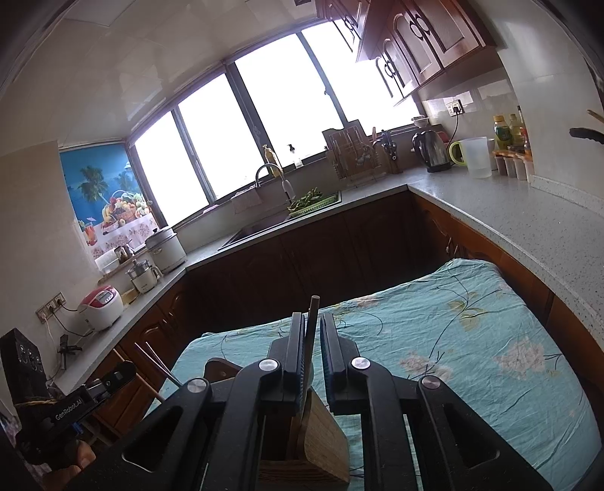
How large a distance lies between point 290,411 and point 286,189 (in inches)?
58.77

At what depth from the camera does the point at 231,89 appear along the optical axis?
4.506 ft

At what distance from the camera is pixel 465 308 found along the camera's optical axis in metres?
0.299

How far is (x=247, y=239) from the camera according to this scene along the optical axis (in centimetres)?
116.3

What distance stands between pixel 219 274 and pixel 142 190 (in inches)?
53.94

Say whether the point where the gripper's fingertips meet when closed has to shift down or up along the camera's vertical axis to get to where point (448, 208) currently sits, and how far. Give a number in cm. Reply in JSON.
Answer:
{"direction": "up", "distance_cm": 18.0}

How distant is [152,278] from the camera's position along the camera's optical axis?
1.198 m

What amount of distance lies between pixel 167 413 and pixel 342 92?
5.863 feet

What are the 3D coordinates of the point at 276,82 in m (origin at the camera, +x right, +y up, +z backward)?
(-0.225, 1.300, -1.347)

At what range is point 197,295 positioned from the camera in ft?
4.260

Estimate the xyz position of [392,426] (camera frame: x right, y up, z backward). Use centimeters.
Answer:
(2.3, -4.4, -4.6)

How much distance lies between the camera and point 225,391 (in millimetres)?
65

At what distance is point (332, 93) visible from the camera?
4.333 ft

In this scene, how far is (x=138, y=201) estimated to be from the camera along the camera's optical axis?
1653 millimetres

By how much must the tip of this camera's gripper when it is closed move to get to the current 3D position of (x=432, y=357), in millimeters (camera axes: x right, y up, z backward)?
(166, -95, -129)

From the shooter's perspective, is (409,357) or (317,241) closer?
(409,357)

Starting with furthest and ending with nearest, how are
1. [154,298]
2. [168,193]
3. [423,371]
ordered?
[168,193] > [154,298] > [423,371]

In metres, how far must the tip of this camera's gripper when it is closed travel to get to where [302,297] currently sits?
1.113

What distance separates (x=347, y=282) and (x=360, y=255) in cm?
16.2

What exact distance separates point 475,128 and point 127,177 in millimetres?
2621

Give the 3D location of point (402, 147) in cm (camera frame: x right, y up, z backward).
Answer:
(59.5, 69.3, -124.0)

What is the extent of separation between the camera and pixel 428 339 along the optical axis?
28.8 centimetres

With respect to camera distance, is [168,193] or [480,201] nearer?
[480,201]

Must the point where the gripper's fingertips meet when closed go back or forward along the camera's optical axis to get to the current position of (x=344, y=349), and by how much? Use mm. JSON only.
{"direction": "back", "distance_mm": 42}

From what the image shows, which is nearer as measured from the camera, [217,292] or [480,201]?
[480,201]

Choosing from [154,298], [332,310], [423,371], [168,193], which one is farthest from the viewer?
[168,193]

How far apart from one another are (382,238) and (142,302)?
4.248 ft
